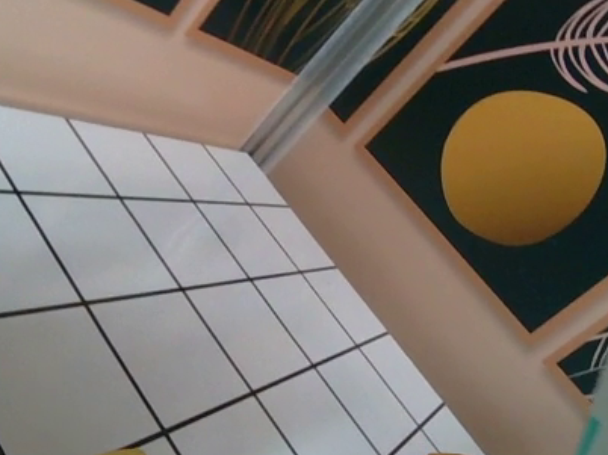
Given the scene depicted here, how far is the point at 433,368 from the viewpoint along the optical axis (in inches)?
28.77

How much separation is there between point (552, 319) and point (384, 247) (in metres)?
0.214

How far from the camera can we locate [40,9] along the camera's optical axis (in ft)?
1.557

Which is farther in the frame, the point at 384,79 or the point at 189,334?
the point at 384,79

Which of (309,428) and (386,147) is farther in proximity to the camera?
(386,147)

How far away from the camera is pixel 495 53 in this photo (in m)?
0.718

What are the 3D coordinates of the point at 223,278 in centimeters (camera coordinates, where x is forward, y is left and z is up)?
(52.7, 7.2, -4.6)

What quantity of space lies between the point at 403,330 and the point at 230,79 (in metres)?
0.370

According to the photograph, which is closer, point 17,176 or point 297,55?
point 17,176

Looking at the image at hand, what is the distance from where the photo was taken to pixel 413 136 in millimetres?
762

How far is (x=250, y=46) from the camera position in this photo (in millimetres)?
680

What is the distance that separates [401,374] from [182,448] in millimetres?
343

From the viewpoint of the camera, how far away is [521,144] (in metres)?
0.703

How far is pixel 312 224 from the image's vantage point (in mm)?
816

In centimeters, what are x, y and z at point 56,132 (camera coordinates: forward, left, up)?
(50.7, 21.2, 8.1)

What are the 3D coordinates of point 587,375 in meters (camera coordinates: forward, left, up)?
(0.661, -0.312, -0.163)

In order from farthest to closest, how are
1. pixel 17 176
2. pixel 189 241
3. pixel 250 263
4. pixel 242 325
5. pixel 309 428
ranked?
pixel 250 263, pixel 189 241, pixel 242 325, pixel 309 428, pixel 17 176

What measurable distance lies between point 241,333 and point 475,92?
42.9 cm

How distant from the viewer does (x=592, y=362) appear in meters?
0.660

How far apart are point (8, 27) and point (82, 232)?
17.7 centimetres

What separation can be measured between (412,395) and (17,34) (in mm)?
501

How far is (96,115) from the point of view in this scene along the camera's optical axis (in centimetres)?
59.5

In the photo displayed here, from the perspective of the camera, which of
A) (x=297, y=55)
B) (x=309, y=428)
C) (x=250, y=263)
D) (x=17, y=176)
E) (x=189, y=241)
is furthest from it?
(x=297, y=55)
